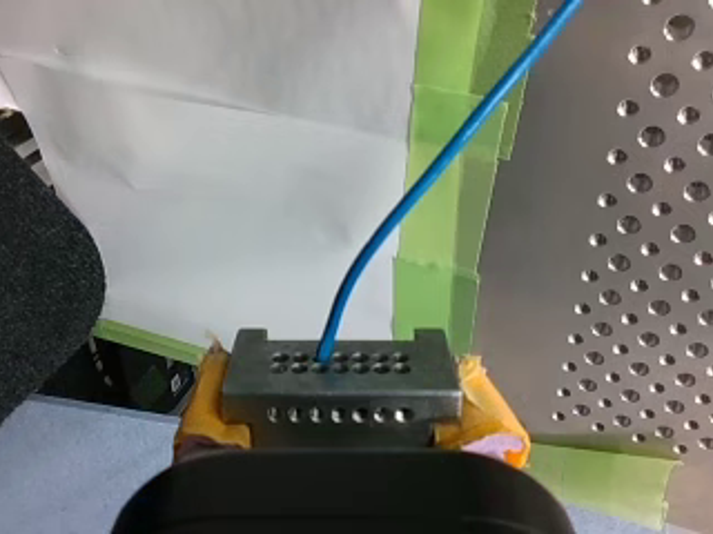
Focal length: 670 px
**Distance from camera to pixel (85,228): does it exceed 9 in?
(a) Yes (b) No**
(a) Yes

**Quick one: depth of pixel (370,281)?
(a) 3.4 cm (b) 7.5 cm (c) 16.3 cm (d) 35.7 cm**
(d) 35.7 cm

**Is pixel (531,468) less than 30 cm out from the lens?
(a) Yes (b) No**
(b) No

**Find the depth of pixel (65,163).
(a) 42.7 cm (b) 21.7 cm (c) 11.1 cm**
(a) 42.7 cm

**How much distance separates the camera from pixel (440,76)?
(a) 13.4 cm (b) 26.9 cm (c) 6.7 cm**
(b) 26.9 cm

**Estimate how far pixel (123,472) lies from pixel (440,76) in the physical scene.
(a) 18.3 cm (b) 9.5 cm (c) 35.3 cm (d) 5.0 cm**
(c) 35.3 cm

